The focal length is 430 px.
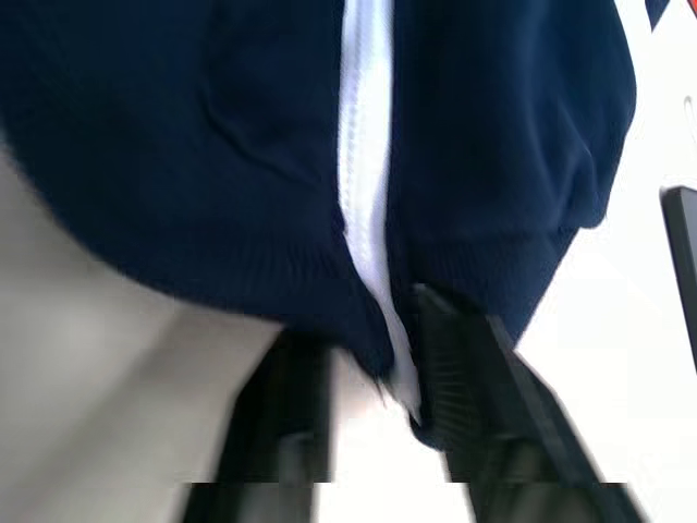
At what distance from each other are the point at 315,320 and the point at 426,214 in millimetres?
36

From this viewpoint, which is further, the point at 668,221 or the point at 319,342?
the point at 668,221

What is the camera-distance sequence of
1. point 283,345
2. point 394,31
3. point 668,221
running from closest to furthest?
1. point 283,345
2. point 394,31
3. point 668,221

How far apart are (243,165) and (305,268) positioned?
0.85 inches

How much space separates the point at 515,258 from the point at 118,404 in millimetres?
91

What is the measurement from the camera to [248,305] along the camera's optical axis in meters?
0.073

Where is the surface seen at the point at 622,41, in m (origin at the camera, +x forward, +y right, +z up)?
(0.118, 0.077, 0.061)

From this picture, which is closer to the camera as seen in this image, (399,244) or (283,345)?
(283,345)

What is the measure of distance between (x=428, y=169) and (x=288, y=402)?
0.058 meters

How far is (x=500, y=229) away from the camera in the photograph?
97mm

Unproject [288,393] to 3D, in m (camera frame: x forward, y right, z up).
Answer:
(0.066, -0.009, -0.020)

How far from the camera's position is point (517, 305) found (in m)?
0.100

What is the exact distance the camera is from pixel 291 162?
81mm

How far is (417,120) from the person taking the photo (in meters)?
0.094

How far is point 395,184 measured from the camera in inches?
3.73

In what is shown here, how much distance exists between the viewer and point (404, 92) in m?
0.094

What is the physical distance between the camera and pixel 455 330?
0.074m

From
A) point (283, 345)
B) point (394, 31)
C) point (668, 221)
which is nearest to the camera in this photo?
point (283, 345)

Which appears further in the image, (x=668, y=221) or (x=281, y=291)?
(x=668, y=221)

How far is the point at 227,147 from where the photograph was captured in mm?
75

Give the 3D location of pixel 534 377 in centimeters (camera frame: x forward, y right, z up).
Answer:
(6.9, 3.0, -1.9)

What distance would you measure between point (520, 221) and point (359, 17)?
0.186 feet
